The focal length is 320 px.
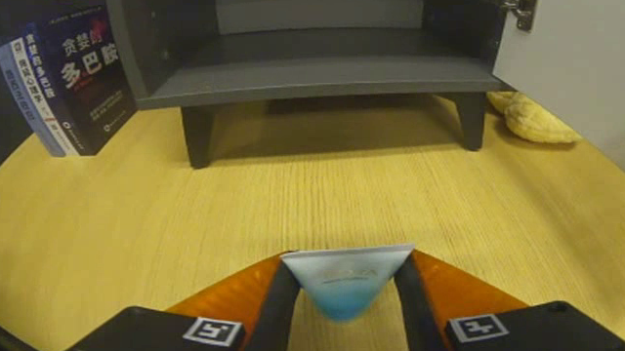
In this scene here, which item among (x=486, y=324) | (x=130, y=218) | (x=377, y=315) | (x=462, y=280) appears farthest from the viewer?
(x=130, y=218)

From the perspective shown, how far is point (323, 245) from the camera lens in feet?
0.89

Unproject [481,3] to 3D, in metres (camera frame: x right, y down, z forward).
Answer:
(0.206, -0.243, 0.300)

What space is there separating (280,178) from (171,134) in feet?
0.67

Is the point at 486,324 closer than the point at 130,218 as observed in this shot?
Yes

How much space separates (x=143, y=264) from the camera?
257 millimetres

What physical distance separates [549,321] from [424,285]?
0.05 meters

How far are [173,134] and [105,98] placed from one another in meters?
0.16

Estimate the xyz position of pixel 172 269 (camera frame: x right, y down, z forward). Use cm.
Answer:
(-12.5, 9.7, 25.4)

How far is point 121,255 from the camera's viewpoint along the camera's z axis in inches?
10.34

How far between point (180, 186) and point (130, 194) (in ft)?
0.21

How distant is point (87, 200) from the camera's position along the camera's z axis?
0.32 m

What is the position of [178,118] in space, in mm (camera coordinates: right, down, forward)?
(-212, -98, 464)

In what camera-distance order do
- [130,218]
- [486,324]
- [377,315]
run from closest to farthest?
[486,324] → [377,315] → [130,218]

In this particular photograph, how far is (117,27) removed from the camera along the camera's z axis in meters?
0.22

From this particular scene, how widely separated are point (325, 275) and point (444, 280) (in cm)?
5.3

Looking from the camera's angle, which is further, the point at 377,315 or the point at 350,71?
the point at 350,71

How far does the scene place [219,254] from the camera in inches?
10.52

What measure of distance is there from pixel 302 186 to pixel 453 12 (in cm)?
36.5

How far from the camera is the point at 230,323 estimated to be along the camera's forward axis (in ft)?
0.28

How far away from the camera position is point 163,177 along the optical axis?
351 millimetres

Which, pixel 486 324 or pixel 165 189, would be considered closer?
pixel 486 324

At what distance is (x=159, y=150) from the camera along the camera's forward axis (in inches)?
15.59
